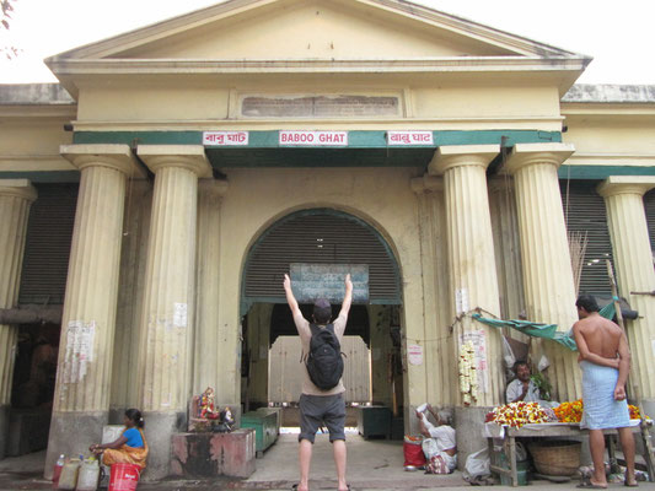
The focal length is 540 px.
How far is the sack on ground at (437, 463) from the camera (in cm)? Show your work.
Edge pixels: (425, 470), (450, 470)
True size ~ 37.8 cm
Apparent size = 450 - 425 = 25 px
Depth = focal length * true size / apparent size = 540 * 37.8 / 25 = 816.5 cm
